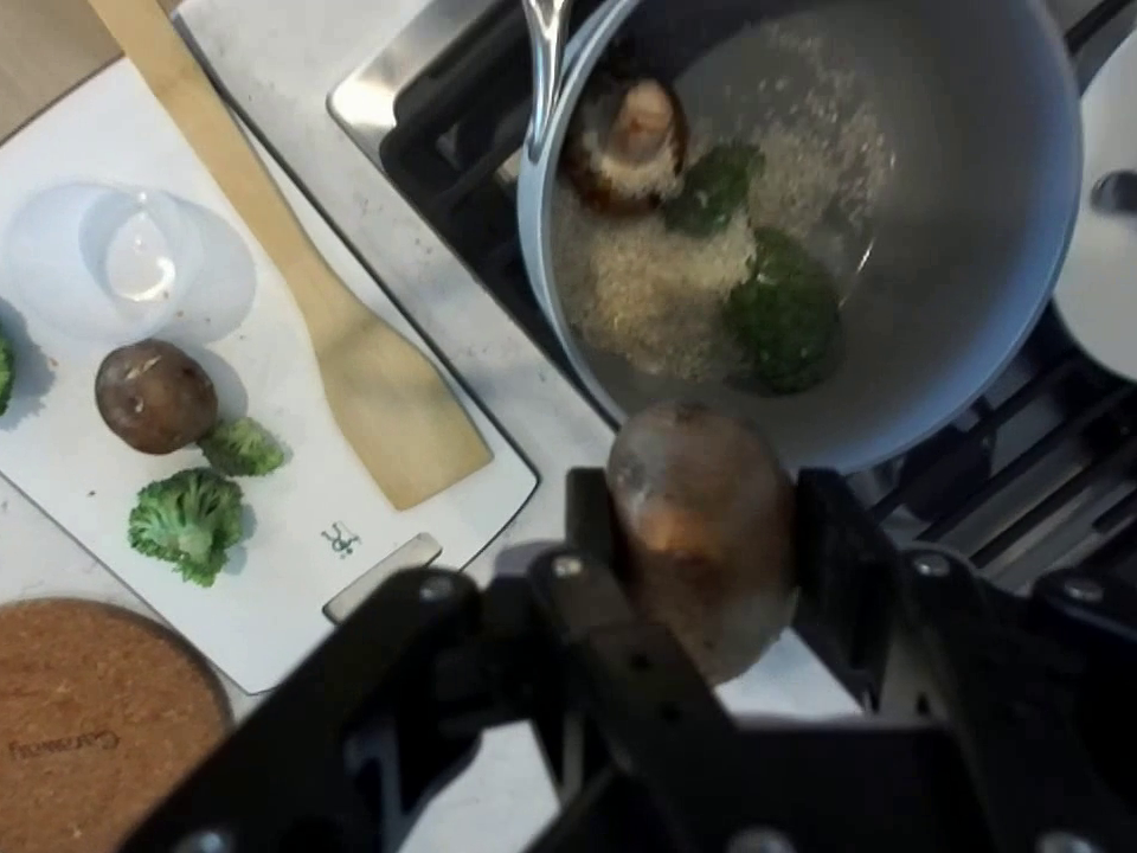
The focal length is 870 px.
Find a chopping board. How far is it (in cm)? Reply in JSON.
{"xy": [325, 525], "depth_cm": 48.3}
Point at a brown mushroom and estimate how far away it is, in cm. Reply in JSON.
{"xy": [156, 395], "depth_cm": 39.3}
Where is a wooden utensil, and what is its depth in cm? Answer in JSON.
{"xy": [398, 412], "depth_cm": 45.8}
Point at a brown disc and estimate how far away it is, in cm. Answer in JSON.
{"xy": [62, 712], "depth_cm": 49.7}
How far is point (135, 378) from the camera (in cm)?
39.1
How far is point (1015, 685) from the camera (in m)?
0.09
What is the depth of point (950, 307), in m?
0.38
